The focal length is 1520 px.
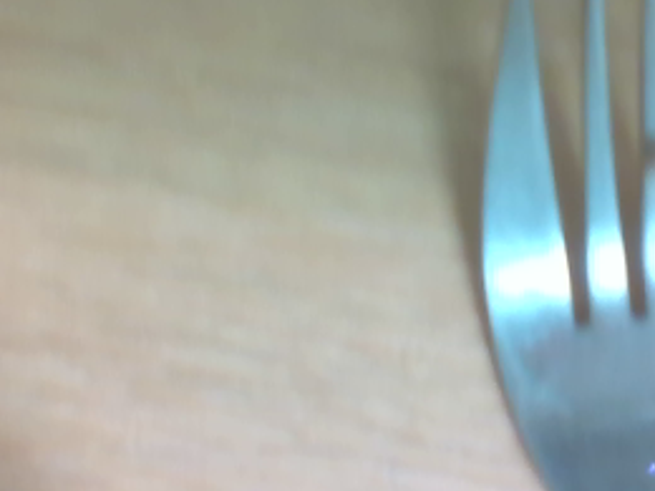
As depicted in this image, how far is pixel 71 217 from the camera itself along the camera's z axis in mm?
148

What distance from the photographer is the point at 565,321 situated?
144 millimetres

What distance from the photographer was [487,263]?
14.5 cm

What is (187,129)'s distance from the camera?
0.147 metres

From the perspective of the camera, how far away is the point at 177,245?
14.8cm

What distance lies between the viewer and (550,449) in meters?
0.146

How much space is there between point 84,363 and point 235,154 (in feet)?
0.082

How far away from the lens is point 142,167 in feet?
0.484

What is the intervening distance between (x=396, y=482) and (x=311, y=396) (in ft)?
0.038

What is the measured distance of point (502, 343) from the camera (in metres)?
0.146

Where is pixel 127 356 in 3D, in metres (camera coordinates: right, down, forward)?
(-0.019, 0.011, 0.150)

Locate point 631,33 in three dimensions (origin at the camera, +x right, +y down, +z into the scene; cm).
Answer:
(2.9, -2.0, 14.5)

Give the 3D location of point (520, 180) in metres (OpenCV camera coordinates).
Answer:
(0.018, -0.006, 0.143)

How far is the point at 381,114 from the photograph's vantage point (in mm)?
146

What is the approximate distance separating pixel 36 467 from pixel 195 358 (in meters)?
0.019

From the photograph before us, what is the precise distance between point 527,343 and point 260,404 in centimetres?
2.6

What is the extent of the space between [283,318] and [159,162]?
19 mm

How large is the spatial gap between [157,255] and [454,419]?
33mm
